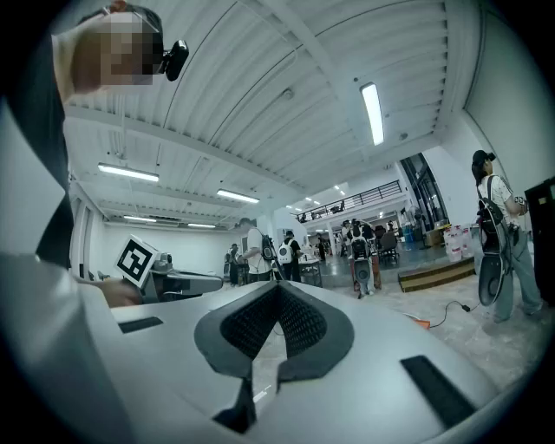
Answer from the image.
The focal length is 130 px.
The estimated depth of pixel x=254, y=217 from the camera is 5.215 m.
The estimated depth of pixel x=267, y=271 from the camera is 1.855 m.
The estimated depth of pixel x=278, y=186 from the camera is 3.578 m.
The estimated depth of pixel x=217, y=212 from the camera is 4.796 m.
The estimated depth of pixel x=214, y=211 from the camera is 4.663 m.
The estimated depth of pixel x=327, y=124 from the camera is 1.759 m.
